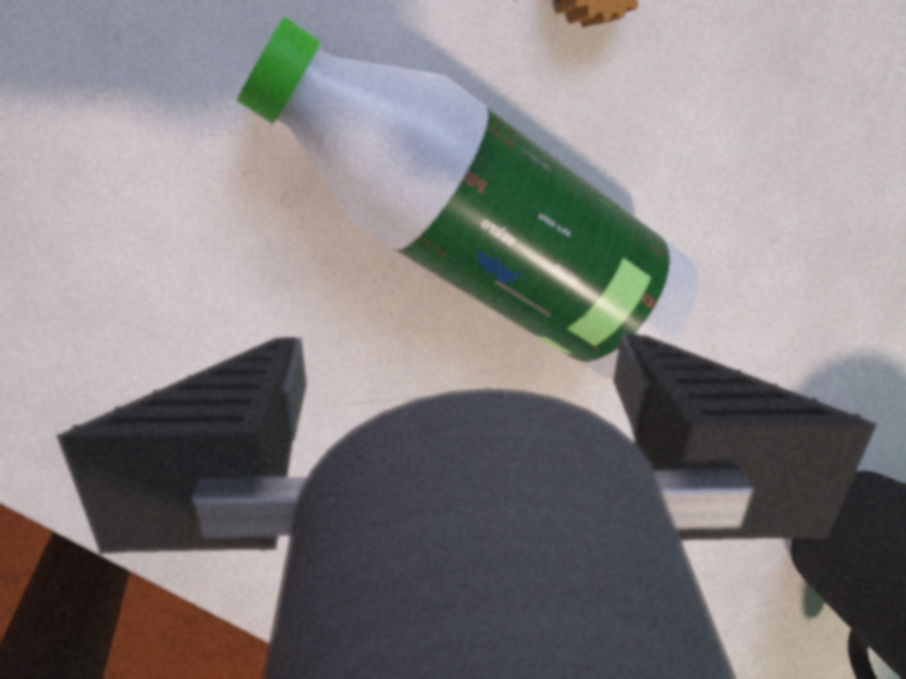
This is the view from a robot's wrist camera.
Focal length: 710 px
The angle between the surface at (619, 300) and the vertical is 86 deg.
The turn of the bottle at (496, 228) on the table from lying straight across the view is 33 deg.
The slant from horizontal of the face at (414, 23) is 0 deg.
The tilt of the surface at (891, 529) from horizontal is 85 deg.
